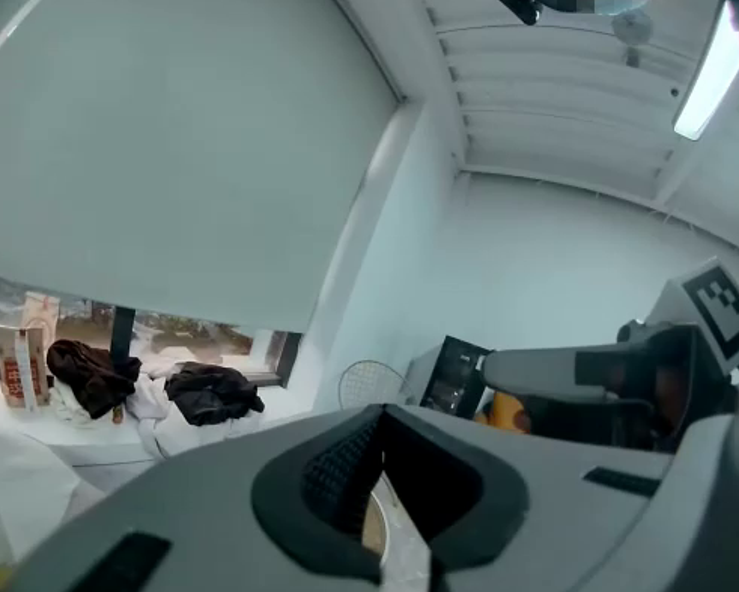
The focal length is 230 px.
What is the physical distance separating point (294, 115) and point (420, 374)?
213.4 centimetres

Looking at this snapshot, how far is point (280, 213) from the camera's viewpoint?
0.995 m

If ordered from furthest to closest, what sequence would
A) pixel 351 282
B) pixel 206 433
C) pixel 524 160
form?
pixel 524 160 > pixel 351 282 > pixel 206 433

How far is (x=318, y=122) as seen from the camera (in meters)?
0.972

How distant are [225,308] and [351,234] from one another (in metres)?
0.811

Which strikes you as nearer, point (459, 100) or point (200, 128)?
point (200, 128)

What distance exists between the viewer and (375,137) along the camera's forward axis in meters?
1.344

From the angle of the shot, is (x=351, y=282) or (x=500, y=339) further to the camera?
(x=500, y=339)

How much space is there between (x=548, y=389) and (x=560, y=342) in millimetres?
2063

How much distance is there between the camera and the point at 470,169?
2060 millimetres

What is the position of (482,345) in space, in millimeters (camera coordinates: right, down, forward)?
(986, 440, 1827)

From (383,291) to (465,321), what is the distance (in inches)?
34.69

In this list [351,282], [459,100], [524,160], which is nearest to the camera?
[351,282]

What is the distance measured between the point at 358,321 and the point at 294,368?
1.683ft

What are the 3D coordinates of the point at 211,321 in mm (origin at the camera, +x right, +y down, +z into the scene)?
(-669, 108, 861)

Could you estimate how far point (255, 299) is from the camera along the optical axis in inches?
39.93

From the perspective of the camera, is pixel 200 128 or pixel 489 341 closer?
pixel 200 128

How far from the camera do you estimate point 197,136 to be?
60.5 centimetres

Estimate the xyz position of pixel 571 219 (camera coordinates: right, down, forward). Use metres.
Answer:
(1.868, -0.724, 1.606)

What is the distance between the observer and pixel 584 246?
1.516m

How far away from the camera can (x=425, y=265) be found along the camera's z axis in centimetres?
206.9

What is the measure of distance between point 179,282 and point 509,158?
2726mm

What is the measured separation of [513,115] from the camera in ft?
4.410
